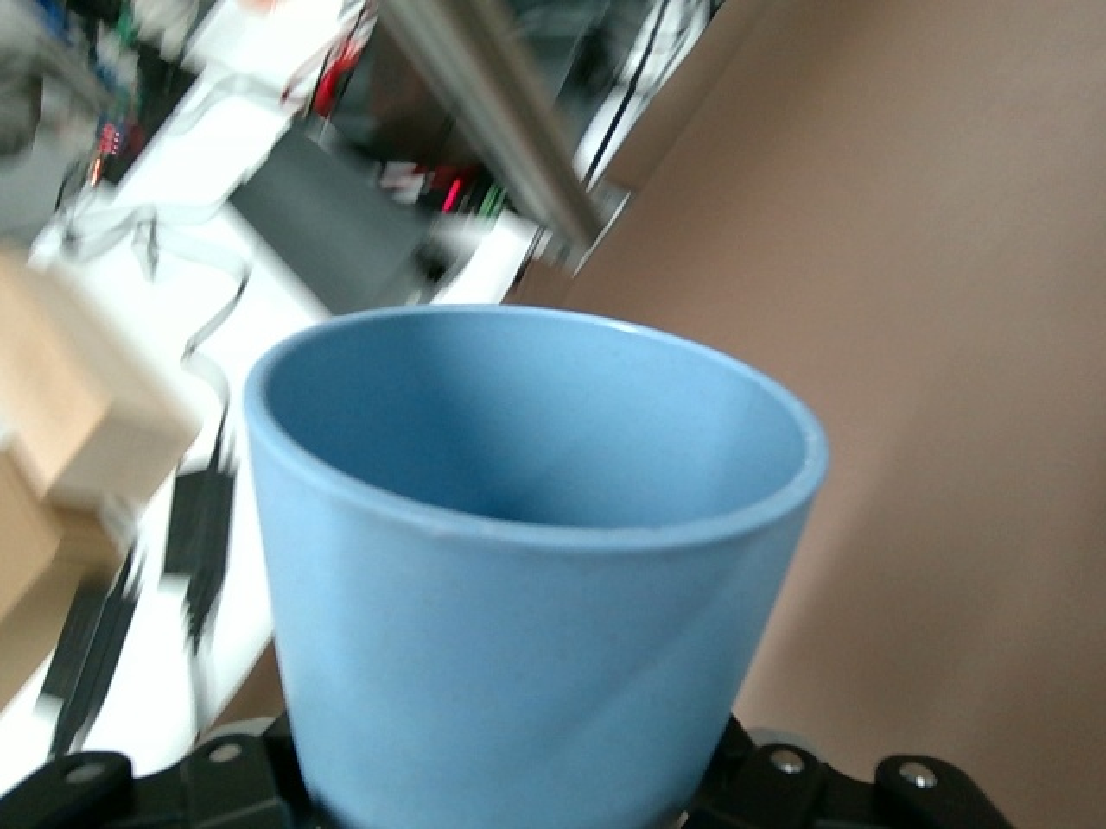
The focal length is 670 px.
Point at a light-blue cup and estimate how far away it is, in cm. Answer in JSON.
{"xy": [455, 608], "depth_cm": 7.0}
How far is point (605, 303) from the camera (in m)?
0.514
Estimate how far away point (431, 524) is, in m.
0.065
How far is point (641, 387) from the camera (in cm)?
13.0
